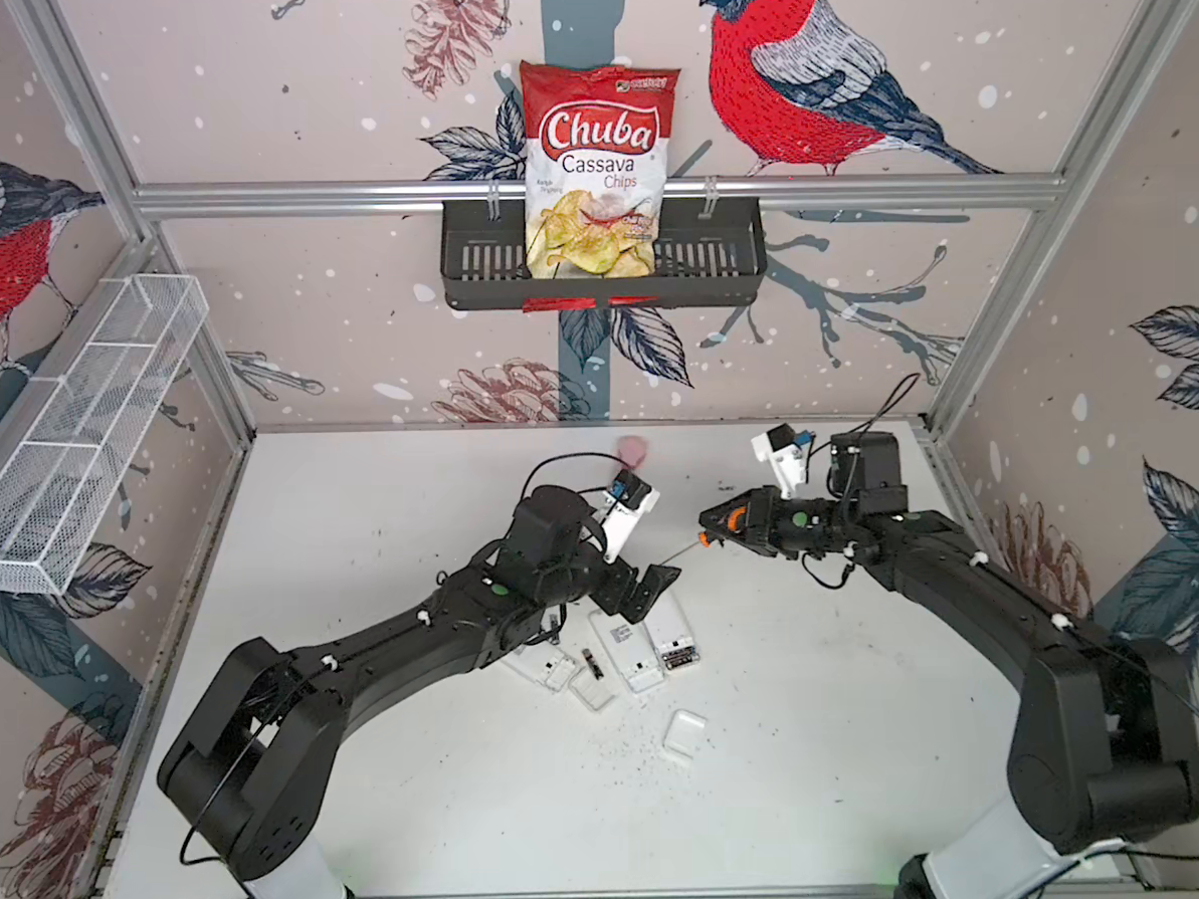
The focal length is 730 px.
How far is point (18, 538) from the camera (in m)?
0.704
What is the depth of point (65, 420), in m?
0.793
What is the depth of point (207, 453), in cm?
119.3
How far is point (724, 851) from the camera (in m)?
0.809
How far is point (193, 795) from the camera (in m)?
0.466
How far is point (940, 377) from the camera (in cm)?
121.5
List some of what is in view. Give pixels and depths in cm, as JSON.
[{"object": "Chuba cassava chips bag", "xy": [596, 142], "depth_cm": 84.1}, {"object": "white wire mesh shelf", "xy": [30, 520], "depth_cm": 72.0}]
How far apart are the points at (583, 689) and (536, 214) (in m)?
0.594
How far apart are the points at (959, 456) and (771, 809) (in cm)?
73.0
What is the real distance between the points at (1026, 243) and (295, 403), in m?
1.129
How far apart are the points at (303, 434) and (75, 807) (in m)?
0.637
